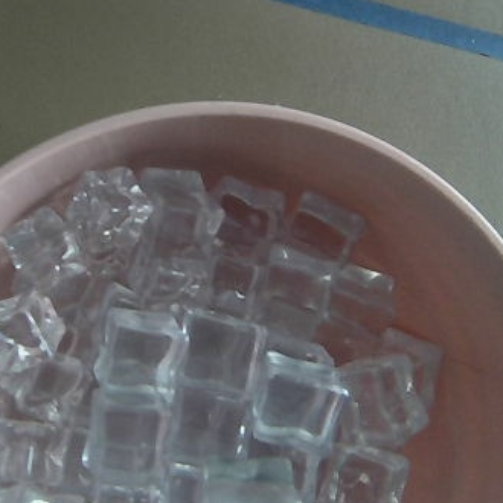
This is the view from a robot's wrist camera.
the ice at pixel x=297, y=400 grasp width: 2.7 cm
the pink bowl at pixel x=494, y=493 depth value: 22.0 cm
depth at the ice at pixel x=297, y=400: 22.1 cm
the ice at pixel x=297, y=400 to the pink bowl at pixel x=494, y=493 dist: 6.8 cm
